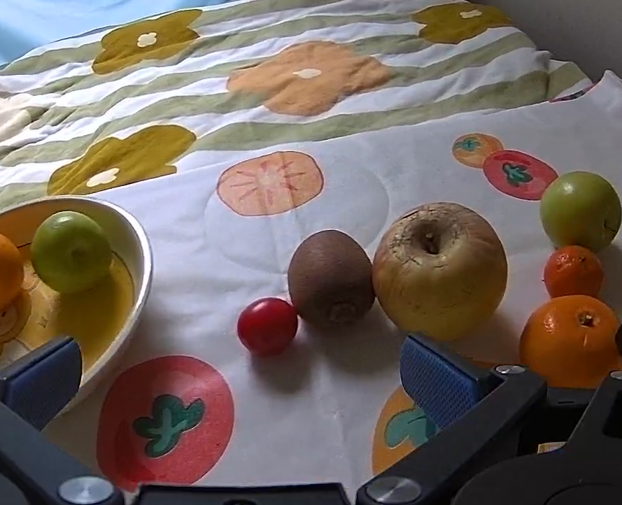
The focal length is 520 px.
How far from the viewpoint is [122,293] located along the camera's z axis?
313 millimetres

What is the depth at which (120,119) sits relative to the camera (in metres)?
0.86

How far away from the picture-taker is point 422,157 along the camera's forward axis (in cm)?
40.3

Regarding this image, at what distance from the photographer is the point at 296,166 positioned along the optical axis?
40.9 cm

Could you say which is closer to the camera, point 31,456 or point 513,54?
point 31,456

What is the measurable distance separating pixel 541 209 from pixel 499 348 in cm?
9.8

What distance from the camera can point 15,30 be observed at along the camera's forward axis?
1342 millimetres

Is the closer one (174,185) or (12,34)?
(174,185)

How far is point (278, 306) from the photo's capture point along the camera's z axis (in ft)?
0.92

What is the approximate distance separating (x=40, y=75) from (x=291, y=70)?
63.0cm

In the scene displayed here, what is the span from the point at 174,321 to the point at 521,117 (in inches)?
13.43

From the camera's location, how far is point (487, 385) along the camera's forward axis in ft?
0.34

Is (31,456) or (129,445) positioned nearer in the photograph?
(31,456)

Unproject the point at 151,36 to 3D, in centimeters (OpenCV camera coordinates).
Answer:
(-36.8, -51.0, 111.8)

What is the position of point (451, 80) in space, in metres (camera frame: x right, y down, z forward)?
(0.249, -0.290, 0.847)

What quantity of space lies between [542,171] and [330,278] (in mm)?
211

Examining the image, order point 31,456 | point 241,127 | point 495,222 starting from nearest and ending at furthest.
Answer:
point 31,456, point 495,222, point 241,127

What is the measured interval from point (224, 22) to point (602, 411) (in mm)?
1197

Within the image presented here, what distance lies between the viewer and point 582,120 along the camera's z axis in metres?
0.42

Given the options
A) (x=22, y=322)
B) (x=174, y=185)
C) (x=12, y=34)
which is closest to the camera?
(x=22, y=322)

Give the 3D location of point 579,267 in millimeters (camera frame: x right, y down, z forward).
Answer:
(155, 10, 271)

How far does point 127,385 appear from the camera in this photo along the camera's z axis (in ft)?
0.90

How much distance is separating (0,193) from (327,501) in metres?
0.89
